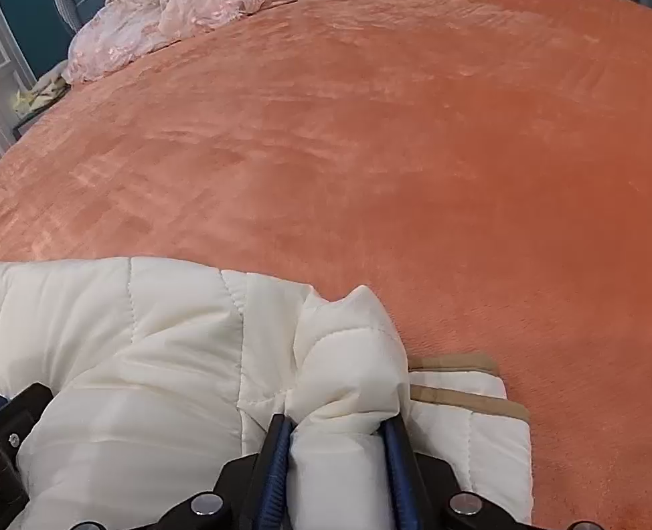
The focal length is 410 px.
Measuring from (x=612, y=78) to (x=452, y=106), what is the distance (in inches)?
8.04

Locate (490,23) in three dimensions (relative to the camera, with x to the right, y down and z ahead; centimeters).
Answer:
(24.1, -37.8, 51.5)

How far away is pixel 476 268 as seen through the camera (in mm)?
178

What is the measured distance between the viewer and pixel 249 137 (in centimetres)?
34.6

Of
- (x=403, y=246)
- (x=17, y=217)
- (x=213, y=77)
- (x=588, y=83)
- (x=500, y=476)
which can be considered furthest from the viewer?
(x=213, y=77)

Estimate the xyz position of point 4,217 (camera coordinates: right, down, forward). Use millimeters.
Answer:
(-457, -86, 456)

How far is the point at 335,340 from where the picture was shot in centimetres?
11.3

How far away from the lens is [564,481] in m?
0.102

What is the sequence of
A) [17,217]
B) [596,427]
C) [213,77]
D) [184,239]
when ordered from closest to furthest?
[596,427], [184,239], [17,217], [213,77]

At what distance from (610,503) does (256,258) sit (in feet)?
0.650

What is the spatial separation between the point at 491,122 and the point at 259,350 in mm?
248

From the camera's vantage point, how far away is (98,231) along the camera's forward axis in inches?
12.20

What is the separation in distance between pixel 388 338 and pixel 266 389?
0.130 ft

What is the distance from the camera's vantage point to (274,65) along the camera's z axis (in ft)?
1.688

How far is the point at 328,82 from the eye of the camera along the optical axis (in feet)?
1.326

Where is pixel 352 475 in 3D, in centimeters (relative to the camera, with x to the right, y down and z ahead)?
(0.6, 4.7, 8.4)

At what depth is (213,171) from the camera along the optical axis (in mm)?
317

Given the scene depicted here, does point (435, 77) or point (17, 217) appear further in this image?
point (17, 217)

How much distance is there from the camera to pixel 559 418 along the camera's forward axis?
118 millimetres

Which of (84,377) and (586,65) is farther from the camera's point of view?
(586,65)

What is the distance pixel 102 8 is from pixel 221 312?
66.72 inches

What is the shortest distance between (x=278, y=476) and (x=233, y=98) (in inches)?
17.65

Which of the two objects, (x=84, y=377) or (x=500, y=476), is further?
(x=84, y=377)
